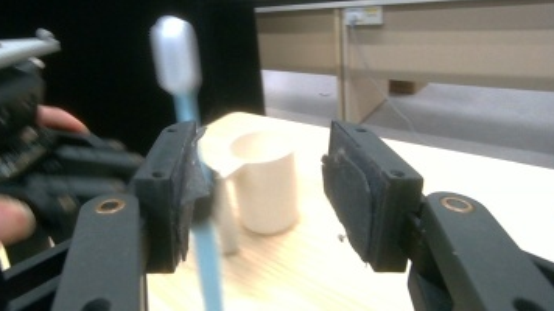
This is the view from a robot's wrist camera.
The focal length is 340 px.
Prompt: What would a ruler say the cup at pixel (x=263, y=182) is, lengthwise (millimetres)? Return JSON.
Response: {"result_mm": 109}

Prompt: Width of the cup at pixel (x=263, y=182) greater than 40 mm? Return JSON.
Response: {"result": true}

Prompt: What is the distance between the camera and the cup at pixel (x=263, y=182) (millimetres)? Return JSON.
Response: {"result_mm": 331}

